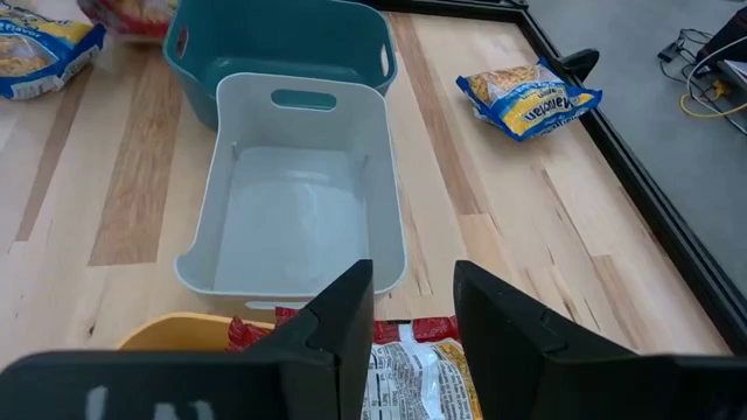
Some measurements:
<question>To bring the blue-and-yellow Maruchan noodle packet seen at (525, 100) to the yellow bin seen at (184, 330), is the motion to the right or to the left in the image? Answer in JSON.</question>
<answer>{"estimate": "left"}</answer>
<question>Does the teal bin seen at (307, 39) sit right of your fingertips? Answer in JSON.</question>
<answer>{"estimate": false}</answer>
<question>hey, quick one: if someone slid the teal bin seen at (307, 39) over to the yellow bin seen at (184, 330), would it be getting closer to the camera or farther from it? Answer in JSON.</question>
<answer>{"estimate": "closer"}</answer>
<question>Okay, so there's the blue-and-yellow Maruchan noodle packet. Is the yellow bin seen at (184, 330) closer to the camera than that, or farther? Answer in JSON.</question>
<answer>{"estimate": "closer"}</answer>
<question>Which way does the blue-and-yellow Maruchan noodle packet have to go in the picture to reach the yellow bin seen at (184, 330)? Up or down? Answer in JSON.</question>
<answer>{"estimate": "down"}</answer>
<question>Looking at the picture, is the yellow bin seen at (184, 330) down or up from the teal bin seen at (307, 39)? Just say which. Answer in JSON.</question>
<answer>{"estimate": "down"}</answer>
